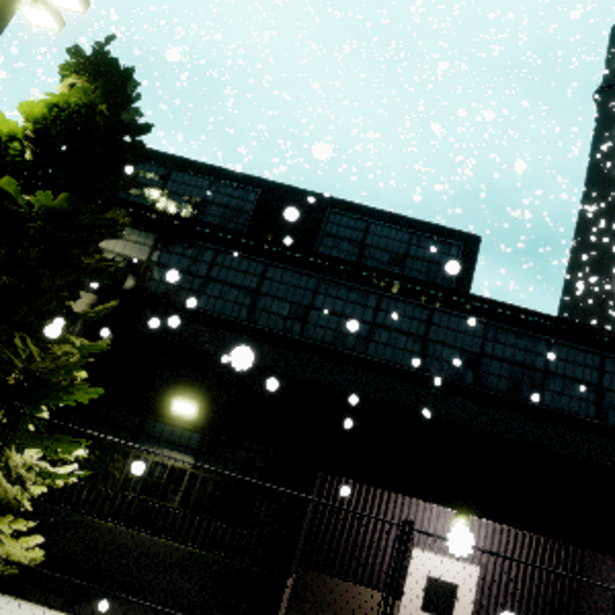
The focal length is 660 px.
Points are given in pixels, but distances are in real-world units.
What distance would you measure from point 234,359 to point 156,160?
1640cm

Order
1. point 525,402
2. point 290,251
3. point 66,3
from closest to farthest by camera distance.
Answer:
point 66,3
point 525,402
point 290,251

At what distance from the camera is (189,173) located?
19.3 m

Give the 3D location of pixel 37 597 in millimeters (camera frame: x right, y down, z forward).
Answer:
(-4737, 5037, 13977)

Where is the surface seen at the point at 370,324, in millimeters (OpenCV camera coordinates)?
(1462, 298, 14815)

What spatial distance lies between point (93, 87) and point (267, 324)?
20.0 ft

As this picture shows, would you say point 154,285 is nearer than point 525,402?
No

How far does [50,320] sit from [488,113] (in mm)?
7372

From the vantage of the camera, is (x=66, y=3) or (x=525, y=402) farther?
(x=525, y=402)

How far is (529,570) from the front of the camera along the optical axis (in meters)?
15.2

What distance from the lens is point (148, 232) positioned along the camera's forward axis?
15.7 meters

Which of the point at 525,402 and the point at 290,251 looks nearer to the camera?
the point at 525,402

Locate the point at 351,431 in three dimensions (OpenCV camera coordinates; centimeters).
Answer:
(101, 241, 1418)

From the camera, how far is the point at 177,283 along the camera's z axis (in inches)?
605

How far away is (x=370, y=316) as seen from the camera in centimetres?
1486

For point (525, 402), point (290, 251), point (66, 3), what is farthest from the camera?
point (290, 251)

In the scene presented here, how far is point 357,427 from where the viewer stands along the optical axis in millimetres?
14193

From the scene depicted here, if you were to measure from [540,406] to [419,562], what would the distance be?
4.38 m

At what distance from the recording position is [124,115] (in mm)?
12694

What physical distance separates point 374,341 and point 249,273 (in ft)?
10.6

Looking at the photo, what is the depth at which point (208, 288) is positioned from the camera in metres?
15.3

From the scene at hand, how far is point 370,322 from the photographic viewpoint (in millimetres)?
14830

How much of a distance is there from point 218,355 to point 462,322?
534cm
